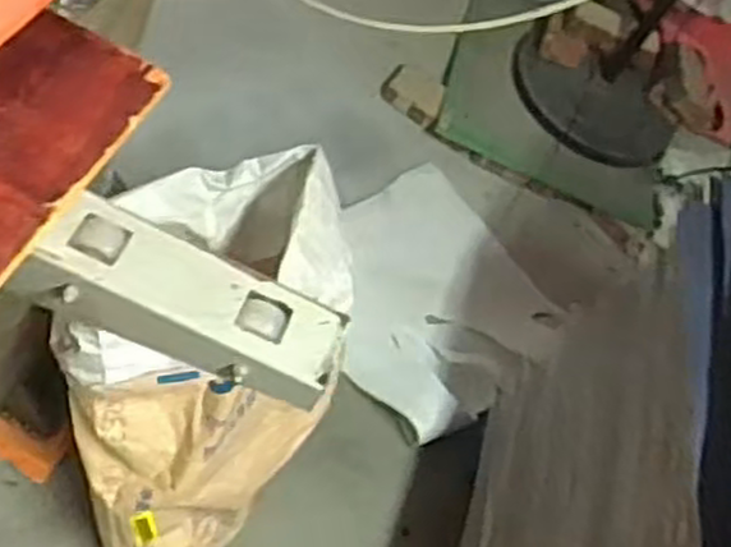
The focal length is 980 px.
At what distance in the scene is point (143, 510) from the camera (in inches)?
51.47

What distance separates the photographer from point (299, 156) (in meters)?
1.302

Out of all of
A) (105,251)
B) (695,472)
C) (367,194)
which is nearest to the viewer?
(105,251)

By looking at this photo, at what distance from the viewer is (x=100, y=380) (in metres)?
1.172

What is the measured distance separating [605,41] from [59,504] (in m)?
1.521

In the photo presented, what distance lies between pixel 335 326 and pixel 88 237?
18.4 cm

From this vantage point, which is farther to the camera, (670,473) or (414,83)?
(414,83)

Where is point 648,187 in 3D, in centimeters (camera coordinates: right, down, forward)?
(61.0, -18.7, 214.2)

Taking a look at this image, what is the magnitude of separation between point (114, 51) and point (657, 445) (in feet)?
2.556

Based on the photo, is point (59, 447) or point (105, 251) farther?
point (59, 447)

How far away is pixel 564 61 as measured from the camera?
2.295 m

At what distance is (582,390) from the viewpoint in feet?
5.008

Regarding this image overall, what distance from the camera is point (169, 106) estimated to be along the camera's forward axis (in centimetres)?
197.8

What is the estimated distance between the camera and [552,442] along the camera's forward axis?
1506 millimetres

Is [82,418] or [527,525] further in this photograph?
[527,525]

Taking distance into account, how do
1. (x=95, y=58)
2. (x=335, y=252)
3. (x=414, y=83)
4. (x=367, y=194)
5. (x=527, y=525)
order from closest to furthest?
(x=95, y=58) → (x=335, y=252) → (x=527, y=525) → (x=367, y=194) → (x=414, y=83)

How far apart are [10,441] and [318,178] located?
2.035 feet

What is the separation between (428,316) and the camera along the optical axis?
195.4cm

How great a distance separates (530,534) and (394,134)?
907 mm

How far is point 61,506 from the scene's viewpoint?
1450 mm

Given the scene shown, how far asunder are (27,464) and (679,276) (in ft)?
3.196

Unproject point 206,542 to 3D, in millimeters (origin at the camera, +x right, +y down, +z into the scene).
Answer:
(-237, 399, 1466)

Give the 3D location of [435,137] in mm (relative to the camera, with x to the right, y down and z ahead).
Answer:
(156, -306, 2206)
